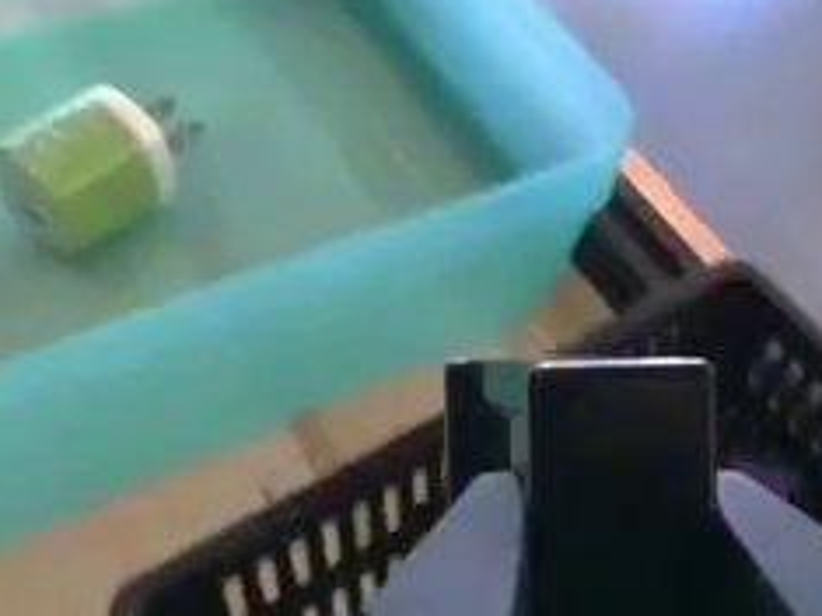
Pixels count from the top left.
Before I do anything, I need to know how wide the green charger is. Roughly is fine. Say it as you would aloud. Four centimetres
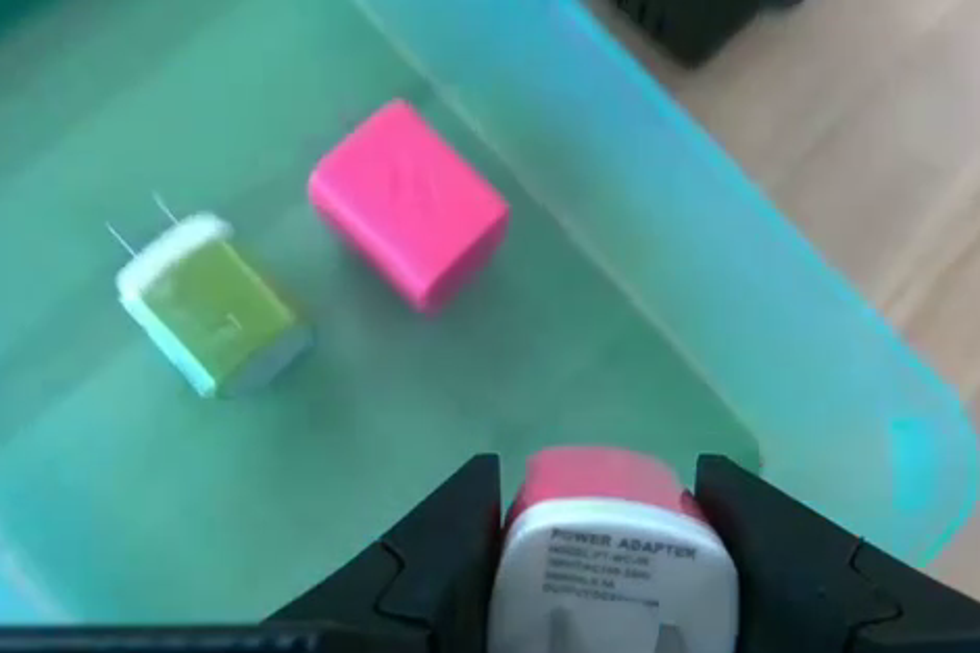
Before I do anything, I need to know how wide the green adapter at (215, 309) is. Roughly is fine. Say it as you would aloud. Three centimetres
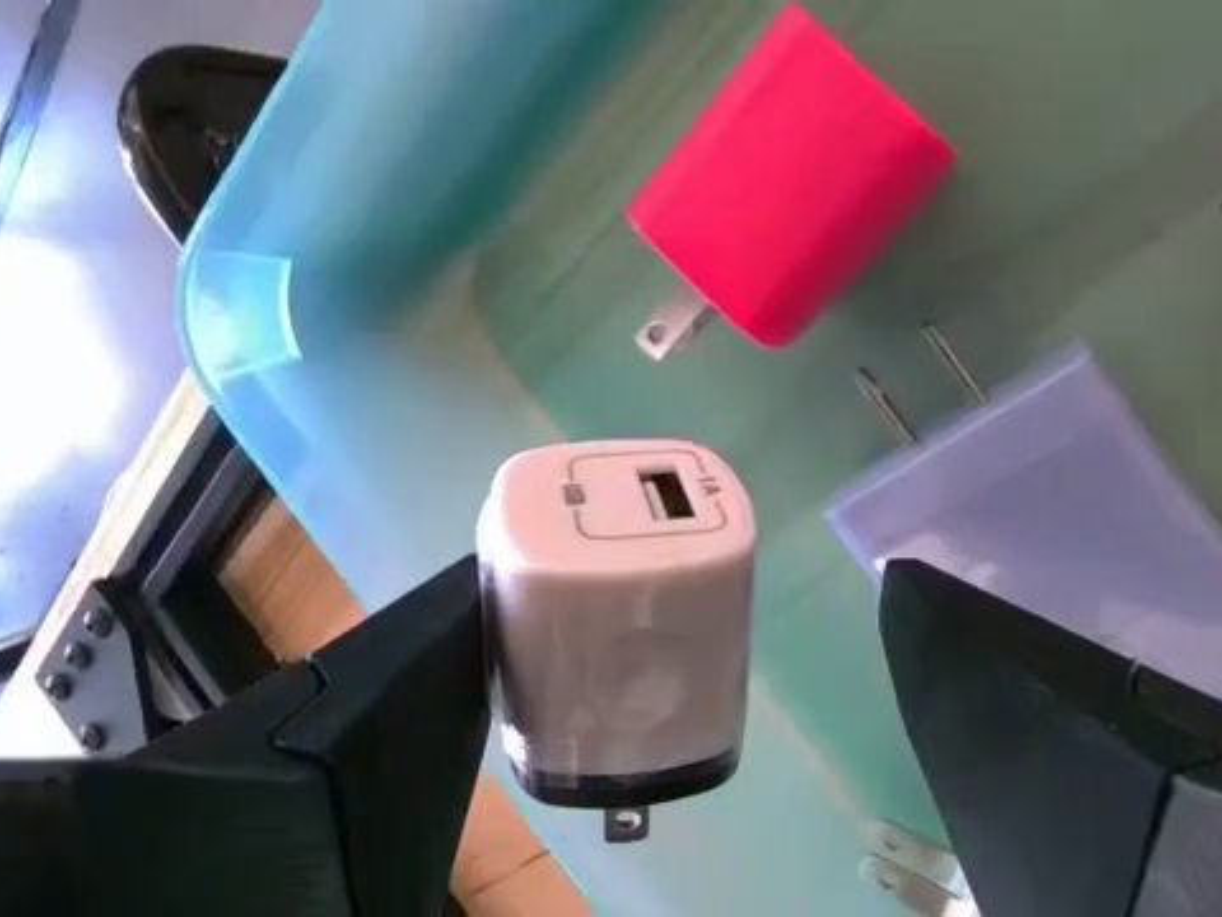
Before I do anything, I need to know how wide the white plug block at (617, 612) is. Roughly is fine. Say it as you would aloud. Three centimetres
